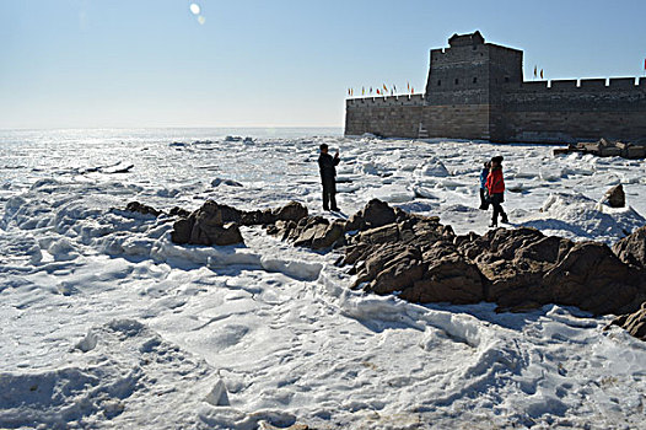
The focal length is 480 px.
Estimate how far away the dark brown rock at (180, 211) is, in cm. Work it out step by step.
Endpoints: (169, 209), (189, 214)
True size ≈ 34.4 cm
Apparent size = √((189 − 169)² + (214 − 209)²) = 21 px
Distance = focal length × true size ÷ apparent size = 480 × 34.4 ÷ 21 = 786.3 cm
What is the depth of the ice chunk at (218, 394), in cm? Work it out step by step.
Endpoints: (220, 379), (220, 406)
True size ≈ 16.5 cm
Apparent size = 406 − 379 = 27 px
Distance = focal length × true size ÷ apparent size = 480 × 16.5 ÷ 27 = 293.3 cm
